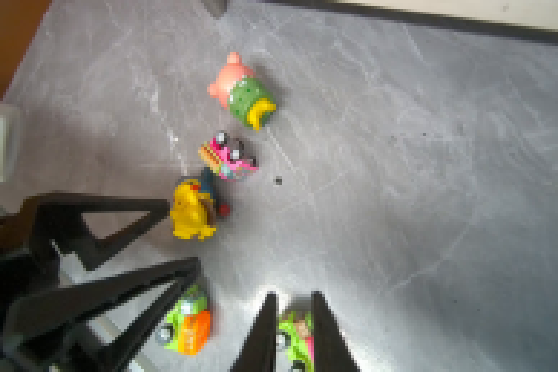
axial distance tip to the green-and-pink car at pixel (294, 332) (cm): 3.0
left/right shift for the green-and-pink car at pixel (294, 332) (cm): 0.2 to the right
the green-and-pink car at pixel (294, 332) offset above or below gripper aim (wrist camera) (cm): 7.4 down
